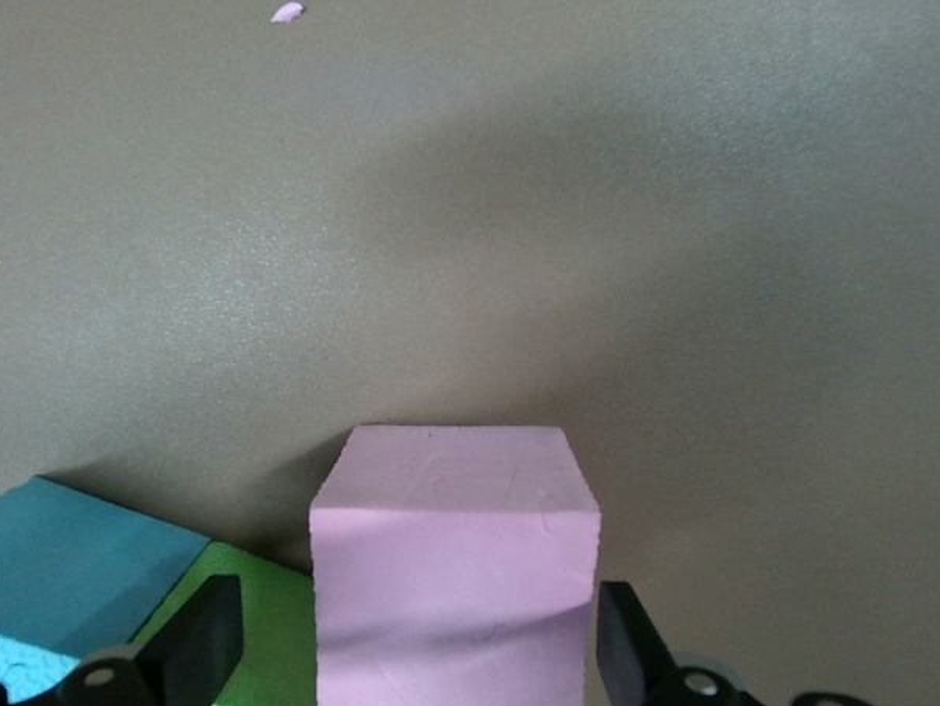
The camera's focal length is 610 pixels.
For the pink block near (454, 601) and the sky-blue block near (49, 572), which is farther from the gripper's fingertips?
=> The sky-blue block
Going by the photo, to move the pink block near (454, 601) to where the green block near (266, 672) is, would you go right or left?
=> Left
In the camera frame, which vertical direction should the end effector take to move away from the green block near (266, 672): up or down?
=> Up
